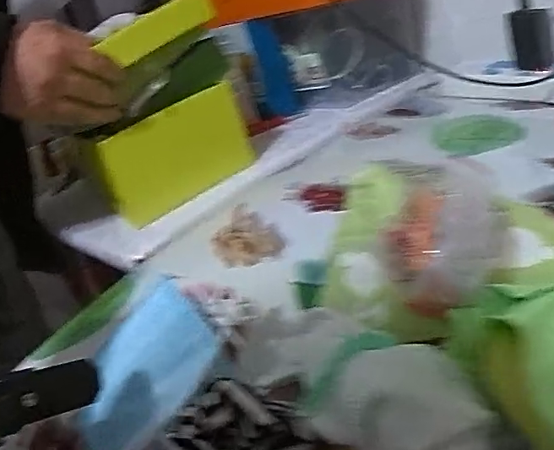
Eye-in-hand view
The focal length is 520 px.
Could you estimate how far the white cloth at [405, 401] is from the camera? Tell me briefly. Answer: Depth: 16 centimeters.
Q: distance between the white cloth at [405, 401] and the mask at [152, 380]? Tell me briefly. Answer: Just about 12 centimeters.
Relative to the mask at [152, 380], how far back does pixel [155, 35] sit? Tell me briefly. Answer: It's 22 centimeters deeper.
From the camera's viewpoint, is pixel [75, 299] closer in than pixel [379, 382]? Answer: No
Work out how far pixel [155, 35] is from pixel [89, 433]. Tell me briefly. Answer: 35 centimeters or so.
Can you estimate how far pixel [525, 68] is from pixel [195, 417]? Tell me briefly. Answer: My estimate is 48 centimeters.
